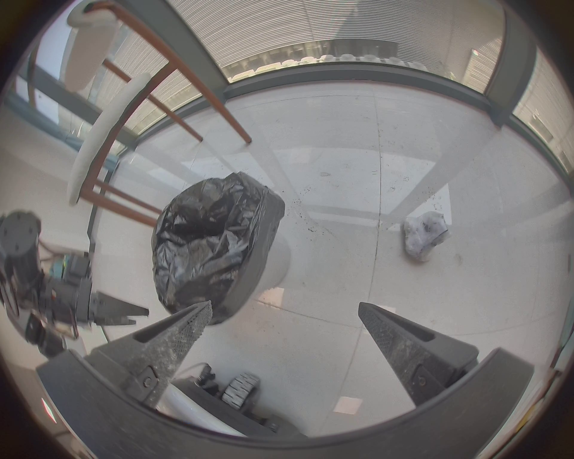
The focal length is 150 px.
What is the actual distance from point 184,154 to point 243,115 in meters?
0.375

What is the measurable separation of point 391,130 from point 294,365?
0.785 meters

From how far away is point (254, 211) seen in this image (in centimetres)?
20.0

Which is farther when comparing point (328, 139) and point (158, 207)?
point (158, 207)

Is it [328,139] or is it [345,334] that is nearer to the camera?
[345,334]

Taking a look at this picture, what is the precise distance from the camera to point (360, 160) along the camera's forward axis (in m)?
0.418

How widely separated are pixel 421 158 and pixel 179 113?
144.6 cm

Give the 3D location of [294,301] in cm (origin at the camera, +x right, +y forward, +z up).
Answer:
(1.9, 38.2, -18.7)

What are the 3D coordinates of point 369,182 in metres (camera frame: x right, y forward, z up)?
(0.236, 0.395, 0.137)

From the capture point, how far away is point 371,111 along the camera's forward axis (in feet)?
1.462

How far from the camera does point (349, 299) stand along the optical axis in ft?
1.127

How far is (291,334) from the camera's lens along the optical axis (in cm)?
36.0

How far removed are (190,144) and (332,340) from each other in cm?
105.5

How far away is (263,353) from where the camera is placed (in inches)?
14.26

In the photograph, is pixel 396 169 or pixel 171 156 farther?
pixel 171 156

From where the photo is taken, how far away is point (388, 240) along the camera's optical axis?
34.9cm

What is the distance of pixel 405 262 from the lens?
322 millimetres

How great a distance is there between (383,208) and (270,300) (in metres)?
0.393

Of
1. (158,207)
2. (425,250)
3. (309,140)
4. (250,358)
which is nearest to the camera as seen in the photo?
(425,250)

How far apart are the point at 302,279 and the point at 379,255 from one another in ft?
0.676

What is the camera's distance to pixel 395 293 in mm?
313

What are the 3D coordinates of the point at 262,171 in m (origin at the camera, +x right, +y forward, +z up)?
(-0.084, 0.506, 0.204)

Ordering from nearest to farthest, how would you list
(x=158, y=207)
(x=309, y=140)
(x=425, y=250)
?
(x=425, y=250) → (x=309, y=140) → (x=158, y=207)
